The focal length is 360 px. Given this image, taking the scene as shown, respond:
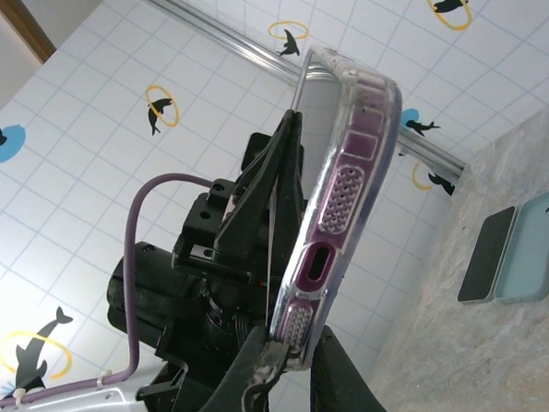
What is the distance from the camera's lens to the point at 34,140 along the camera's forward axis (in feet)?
2.583

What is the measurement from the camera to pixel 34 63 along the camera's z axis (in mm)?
2079

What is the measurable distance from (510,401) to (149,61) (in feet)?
2.987

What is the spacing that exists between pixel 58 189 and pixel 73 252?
0.457 ft

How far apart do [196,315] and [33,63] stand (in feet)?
7.839

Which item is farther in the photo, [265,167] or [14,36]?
[14,36]

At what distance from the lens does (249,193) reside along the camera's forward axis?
18.9 cm

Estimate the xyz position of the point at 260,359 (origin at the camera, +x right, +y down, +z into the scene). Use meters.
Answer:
(-0.003, 0.031, 0.073)

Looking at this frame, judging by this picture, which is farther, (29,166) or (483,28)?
(29,166)

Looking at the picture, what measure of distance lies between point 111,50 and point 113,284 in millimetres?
770

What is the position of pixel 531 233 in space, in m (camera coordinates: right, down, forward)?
(0.321, 0.034, 0.436)

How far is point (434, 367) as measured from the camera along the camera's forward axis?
48.1 cm

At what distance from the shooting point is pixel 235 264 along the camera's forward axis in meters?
0.207

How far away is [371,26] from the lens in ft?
2.177

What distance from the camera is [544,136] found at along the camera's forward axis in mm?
542

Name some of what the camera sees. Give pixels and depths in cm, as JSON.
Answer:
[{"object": "pale green case", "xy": [534, 245], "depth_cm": 41.6}, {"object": "black phone", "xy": [485, 254], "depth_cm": 49.8}]

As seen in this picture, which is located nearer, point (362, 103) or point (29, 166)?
point (362, 103)

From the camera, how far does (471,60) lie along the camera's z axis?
0.611 m
